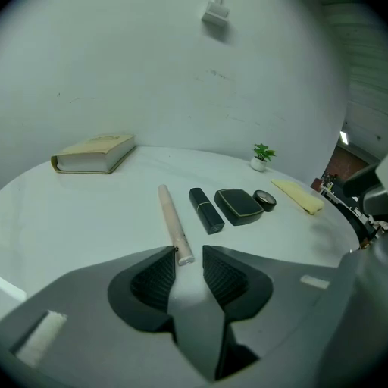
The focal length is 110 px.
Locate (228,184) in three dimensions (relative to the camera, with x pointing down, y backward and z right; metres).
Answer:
(-0.022, -0.261, 0.081)

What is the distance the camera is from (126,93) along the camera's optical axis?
26.9 centimetres

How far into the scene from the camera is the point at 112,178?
0.19 metres

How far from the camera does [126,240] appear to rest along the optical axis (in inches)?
4.28

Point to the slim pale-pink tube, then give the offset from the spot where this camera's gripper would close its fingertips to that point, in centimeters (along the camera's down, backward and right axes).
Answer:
[173, 224], offset (-1.5, -1.9, -2.8)

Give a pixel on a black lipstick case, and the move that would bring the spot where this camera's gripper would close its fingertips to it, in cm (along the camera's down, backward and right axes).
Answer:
[205,210], offset (-3.1, -3.4, 1.1)

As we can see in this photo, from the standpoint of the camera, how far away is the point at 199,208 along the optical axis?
0.15 m

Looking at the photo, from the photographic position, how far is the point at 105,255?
0.09 meters

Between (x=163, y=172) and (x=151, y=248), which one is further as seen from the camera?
(x=163, y=172)

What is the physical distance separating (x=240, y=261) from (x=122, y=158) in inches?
13.12

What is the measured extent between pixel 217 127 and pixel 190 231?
1.484 ft

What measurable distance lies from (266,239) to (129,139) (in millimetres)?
405

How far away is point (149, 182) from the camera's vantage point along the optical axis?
20.9cm

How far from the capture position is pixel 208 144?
18.47 inches

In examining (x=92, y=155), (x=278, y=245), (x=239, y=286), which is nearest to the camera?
(x=239, y=286)

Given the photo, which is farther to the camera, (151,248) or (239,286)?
(151,248)

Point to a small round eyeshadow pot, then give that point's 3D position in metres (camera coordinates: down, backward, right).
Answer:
[265, 200], at (0.013, -0.201, 0.138)

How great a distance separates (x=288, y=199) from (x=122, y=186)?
397mm

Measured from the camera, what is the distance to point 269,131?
513 millimetres

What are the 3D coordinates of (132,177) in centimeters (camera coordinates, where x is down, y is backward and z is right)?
(-3.2, -21.0, -12.3)

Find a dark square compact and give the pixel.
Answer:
(239,207)
